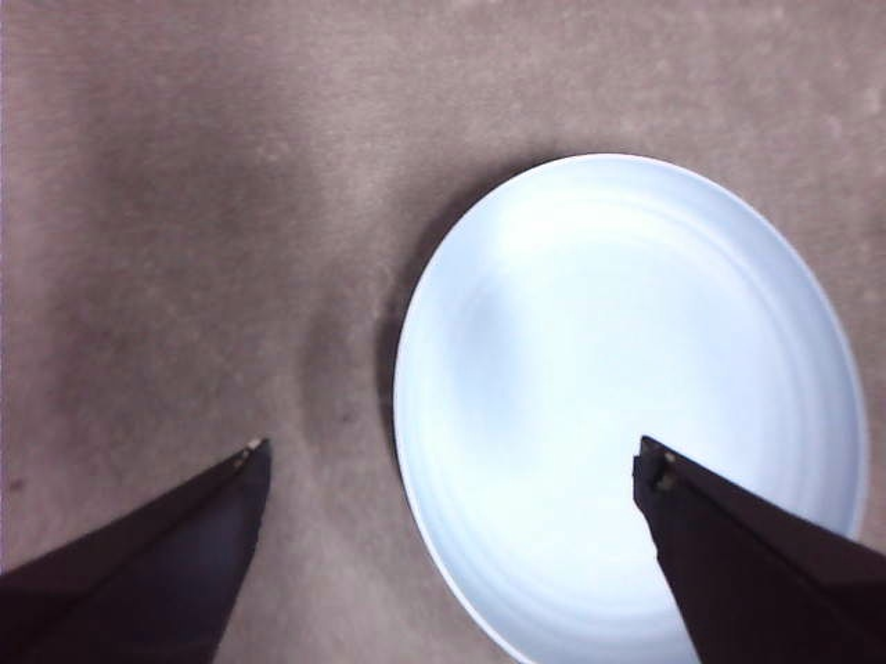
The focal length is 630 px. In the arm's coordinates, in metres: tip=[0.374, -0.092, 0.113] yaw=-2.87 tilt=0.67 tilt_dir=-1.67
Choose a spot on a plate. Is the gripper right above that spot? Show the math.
Plate: pixel (623, 401)
Spot straight below the gripper: (377, 478)
Error right in the image: about 0.102 m
Error up in the image: about 0.031 m
Image right, in the arm's axes = (cos(yaw), sin(yaw)) = (cos(-2.87), sin(-2.87)) = (-0.963, -0.268)
Image up, in the arm's axes = (-sin(yaw), cos(yaw)) = (0.268, -0.963)
Move = error right * image right + error up * image up = 0.102 * (-0.963, -0.268) + 0.031 * (0.268, -0.963) = (-0.090, -0.057) m
Goal = tip + move = (0.374, -0.092) + (-0.090, -0.057) = (0.284, -0.149) m
Distance to move = sqrt((-0.090)^2 + (-0.057)^2) = 0.107 m
Lined up (within 0.02 m)? 0.107 >= 0.02, so no
